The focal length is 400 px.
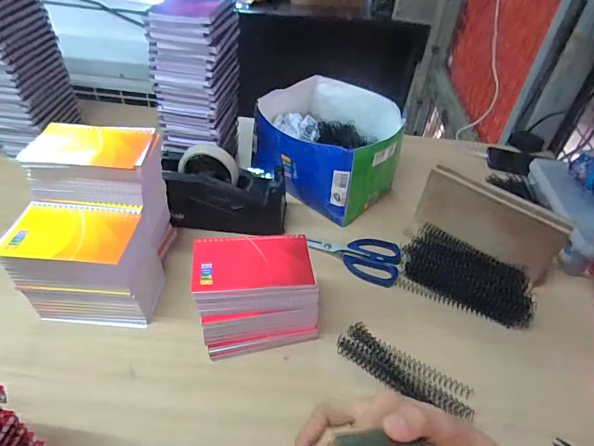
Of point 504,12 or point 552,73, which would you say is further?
point 504,12

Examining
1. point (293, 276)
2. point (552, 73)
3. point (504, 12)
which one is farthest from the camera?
point (504, 12)

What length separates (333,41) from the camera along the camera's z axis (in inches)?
89.62

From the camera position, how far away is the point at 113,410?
410 millimetres

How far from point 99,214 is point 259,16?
6.736 ft

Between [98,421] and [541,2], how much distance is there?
121.3cm

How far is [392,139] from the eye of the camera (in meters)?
0.617

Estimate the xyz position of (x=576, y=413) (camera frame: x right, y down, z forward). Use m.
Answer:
(0.330, 0.224, 0.469)

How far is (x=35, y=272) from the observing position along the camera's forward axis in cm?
43.3

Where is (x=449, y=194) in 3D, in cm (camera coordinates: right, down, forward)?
(22.5, -4.2, 58.9)

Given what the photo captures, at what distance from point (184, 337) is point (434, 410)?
1.041 feet

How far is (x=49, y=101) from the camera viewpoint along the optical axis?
2.371 ft

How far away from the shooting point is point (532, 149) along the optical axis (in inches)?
34.52

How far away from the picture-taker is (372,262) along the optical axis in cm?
58.6

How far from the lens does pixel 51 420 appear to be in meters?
0.381

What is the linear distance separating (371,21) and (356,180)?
190.5 cm

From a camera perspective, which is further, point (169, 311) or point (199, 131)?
point (199, 131)

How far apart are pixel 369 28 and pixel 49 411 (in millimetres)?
2291

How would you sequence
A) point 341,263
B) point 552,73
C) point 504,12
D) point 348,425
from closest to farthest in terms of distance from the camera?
point 348,425, point 341,263, point 552,73, point 504,12

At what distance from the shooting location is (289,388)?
0.457 m

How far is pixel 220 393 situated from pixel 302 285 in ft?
0.509

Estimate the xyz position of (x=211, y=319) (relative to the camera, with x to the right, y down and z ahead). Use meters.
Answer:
(-0.093, 0.106, 0.436)
